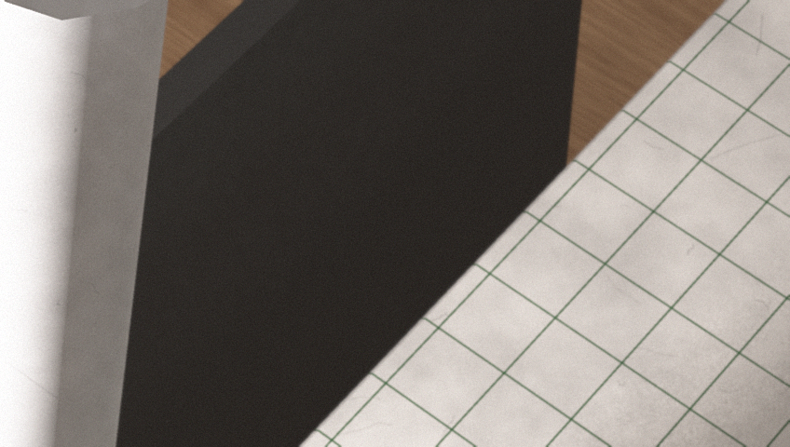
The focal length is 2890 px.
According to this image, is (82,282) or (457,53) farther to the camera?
(457,53)

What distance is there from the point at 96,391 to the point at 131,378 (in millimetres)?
632

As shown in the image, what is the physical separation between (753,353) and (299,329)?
0.982ft

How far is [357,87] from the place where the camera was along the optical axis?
142.7 centimetres

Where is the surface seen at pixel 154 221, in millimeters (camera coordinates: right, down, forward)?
(-110, -1, 1323)

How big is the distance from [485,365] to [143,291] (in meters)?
0.165

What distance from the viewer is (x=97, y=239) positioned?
0.715 metres

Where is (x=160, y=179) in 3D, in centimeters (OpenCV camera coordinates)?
(-10.6, -2.0, 130.4)

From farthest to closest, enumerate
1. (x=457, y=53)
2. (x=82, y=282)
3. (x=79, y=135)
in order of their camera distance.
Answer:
1. (x=457, y=53)
2. (x=82, y=282)
3. (x=79, y=135)

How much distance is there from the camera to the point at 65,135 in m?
0.675

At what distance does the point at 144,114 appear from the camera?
697 millimetres

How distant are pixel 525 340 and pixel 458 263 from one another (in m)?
0.352

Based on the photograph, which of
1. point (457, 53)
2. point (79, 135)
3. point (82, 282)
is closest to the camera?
point (79, 135)

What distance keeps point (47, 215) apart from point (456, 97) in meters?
0.856

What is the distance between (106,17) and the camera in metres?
0.649

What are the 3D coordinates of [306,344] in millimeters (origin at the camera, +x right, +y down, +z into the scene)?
(-48, 65, 1563)

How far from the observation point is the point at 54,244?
0.707 m

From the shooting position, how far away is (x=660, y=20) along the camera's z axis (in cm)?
262.7

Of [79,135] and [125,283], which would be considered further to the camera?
[125,283]

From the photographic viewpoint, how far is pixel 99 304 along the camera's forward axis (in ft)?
2.424

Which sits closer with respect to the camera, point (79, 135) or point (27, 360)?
point (79, 135)

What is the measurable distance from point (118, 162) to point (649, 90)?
0.749 m

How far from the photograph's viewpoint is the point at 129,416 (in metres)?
1.423
